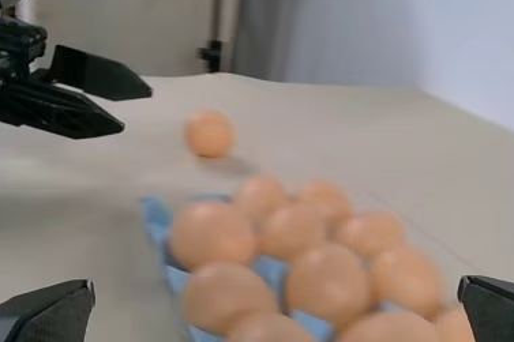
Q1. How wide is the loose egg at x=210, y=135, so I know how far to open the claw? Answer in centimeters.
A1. 4.5 cm

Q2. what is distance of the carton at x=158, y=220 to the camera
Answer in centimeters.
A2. 32.2 cm

